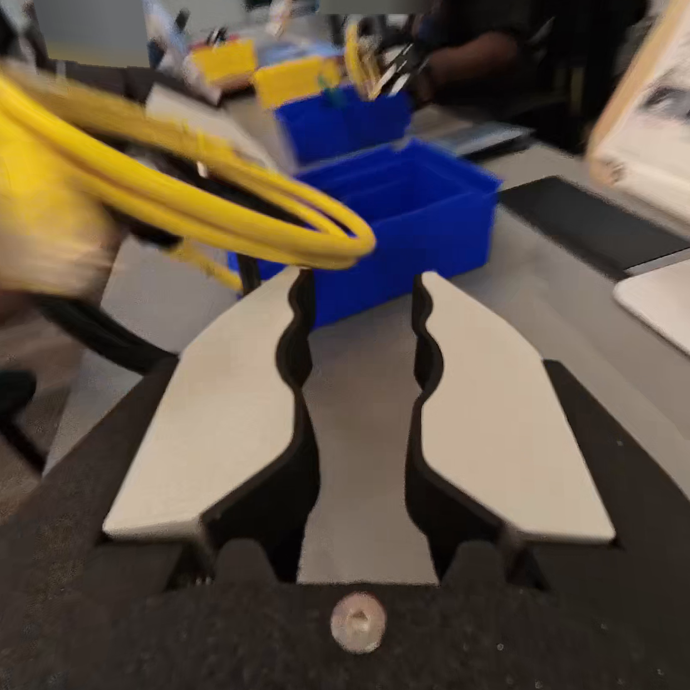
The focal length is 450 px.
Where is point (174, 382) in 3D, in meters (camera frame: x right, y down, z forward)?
(-0.033, 0.007, 0.088)

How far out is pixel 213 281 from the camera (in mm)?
620

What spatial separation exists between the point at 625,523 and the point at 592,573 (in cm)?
1.0

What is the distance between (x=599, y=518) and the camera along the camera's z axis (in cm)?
6.4

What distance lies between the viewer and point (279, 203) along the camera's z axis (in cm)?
19.2

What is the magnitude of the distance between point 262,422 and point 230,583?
2.7 cm

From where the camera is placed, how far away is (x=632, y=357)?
1.237ft

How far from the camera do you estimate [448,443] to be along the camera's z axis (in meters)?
0.07

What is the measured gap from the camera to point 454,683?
0.05 m

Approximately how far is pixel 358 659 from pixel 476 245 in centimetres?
49.1

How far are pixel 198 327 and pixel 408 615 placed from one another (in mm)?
521

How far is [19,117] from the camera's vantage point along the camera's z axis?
0.10m

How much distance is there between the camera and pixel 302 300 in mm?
114

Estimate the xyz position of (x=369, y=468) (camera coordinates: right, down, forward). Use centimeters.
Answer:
(1.9, 9.3, 35.1)

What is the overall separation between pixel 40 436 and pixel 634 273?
1.66 meters

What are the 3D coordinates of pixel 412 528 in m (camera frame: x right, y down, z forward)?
(0.046, 0.122, 0.311)

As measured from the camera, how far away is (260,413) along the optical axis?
0.266ft
